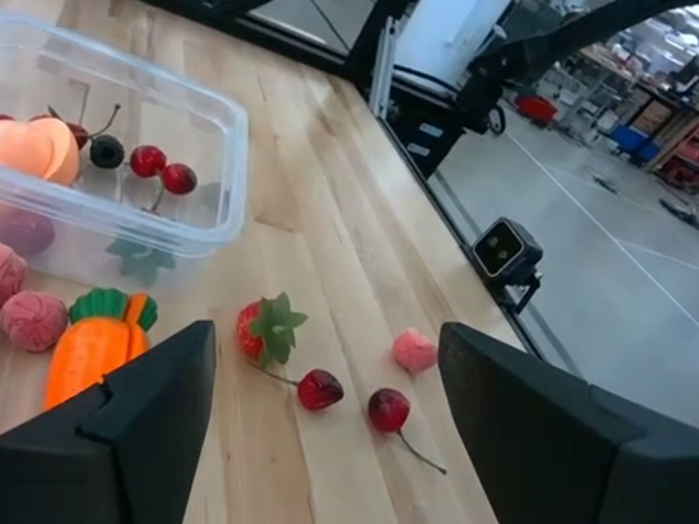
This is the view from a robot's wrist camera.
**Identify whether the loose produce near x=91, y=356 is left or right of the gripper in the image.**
To line up with the loose produce near x=91, y=356, the gripper must shift left.

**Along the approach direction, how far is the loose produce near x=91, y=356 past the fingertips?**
Moving straight along its axis, the tool tip reaches the level of the loose produce near x=91, y=356 after 6.9 cm.

